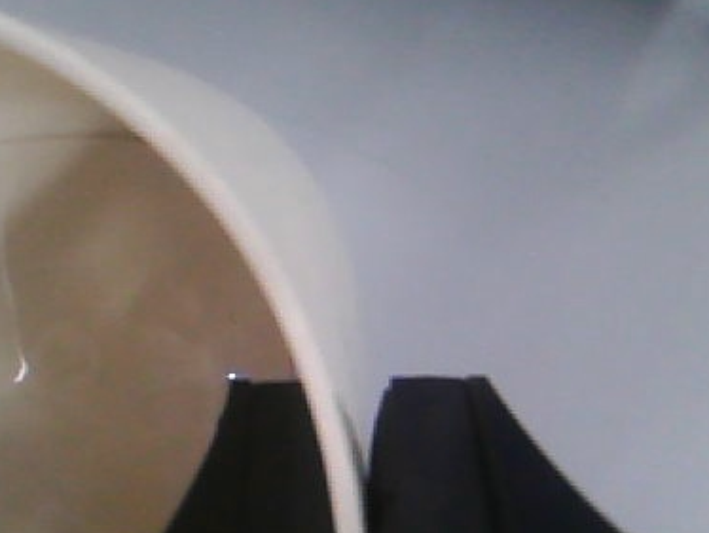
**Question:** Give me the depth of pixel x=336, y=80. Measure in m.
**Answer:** 1.381 m.

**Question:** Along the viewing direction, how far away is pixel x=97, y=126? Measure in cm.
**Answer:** 20.7 cm.

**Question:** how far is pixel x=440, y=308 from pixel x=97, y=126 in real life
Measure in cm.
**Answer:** 98.6 cm.

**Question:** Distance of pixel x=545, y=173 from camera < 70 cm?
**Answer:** No.

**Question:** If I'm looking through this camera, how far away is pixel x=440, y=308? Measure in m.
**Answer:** 1.175 m.

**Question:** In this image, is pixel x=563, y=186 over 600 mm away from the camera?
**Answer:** Yes.

